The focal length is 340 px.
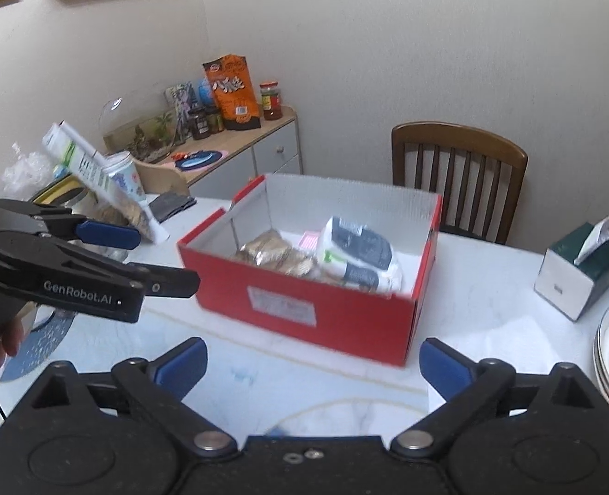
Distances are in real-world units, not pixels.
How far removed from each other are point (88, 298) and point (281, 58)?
1182 mm

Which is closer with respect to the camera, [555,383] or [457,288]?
[555,383]

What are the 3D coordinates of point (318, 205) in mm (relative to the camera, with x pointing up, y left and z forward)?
(65, -22, 526)

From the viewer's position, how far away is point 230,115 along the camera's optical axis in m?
1.075

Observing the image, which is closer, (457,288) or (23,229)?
(23,229)

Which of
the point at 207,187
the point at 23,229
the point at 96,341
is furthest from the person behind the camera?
the point at 207,187

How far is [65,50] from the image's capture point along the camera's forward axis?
0.641m

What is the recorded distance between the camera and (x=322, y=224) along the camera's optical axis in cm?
54.1

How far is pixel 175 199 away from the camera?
73.3 cm

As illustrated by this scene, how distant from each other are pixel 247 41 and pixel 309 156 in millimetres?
510

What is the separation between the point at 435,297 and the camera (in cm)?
42.8

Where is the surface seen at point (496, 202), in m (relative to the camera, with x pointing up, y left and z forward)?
(0.152, -0.629, 0.998)

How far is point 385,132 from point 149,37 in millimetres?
863

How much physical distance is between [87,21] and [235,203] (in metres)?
0.800

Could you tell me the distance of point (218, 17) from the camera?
106.9cm

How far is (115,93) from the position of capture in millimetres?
832

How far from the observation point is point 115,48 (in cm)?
78.4

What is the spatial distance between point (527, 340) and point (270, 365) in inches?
12.19

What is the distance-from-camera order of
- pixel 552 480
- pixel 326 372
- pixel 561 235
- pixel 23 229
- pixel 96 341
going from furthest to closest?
pixel 561 235 > pixel 96 341 > pixel 326 372 > pixel 23 229 > pixel 552 480

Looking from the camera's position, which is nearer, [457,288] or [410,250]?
[457,288]

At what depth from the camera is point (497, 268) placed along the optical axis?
1.499ft

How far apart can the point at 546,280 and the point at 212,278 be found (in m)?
0.439

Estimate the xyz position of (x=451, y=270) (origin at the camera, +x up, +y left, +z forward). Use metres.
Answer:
(-0.033, -0.213, 0.467)
